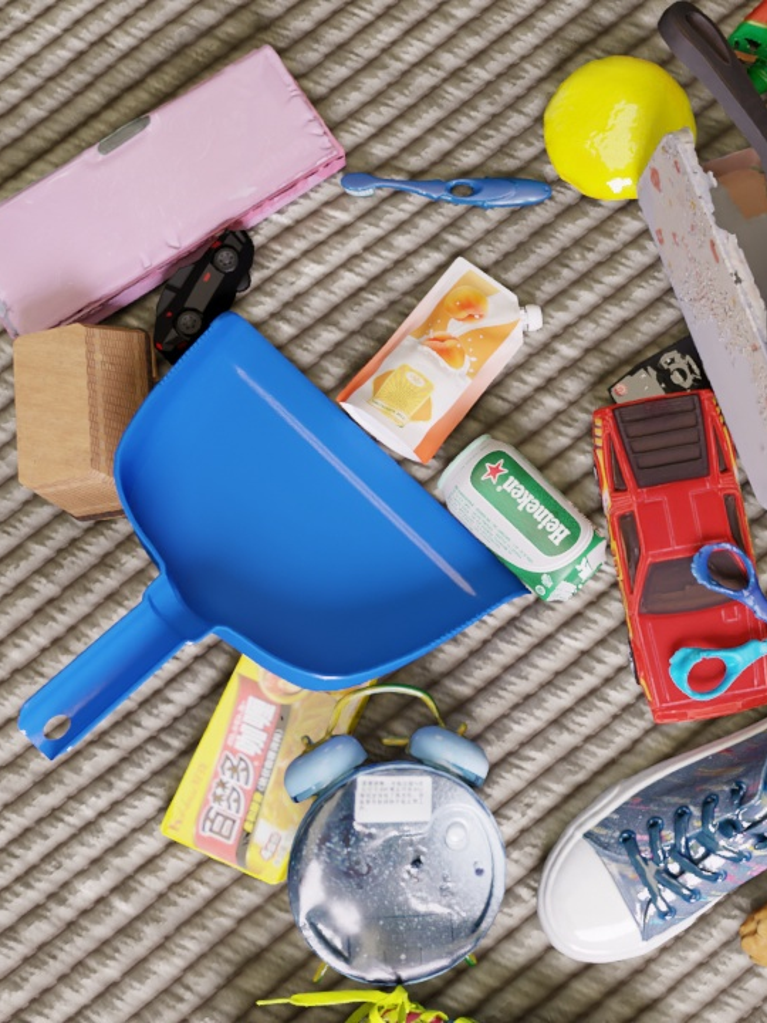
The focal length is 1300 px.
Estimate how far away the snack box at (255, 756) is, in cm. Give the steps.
Edges: (345, 690), (259, 880)
Real size ≈ 12.0 cm
Size in pixels = √((345 − 259)² + (880 − 690)²) = 209 px
Distance from the camera = focal length × real size ÷ size in pixels = 1300 × 12.0 ÷ 209 = 74.6 cm
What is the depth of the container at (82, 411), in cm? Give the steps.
Edges: (82, 324), (82, 520)
Real size ≈ 11.4 cm
Size in pixels = 520 − 324 = 196 px
Distance from the camera = focal length × real size ÷ size in pixels = 1300 × 11.4 ÷ 196 = 75.6 cm
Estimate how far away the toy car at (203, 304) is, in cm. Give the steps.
Edges: (152, 339), (252, 240)
Real size ≈ 8.5 cm
Size in pixels = √((252 − 152)² + (339 − 240)²) = 141 px
Distance from the camera = focal length × real size ÷ size in pixels = 1300 × 8.5 ÷ 141 = 78.4 cm
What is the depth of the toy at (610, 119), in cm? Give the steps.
Edges: (664, 68), (561, 179)
Real size ≈ 9.3 cm
Size in pixels = √((664 − 561)² + (179 − 68)²) = 151 px
Distance from the camera = focal length × real size ÷ size in pixels = 1300 × 9.3 ÷ 151 = 80.1 cm
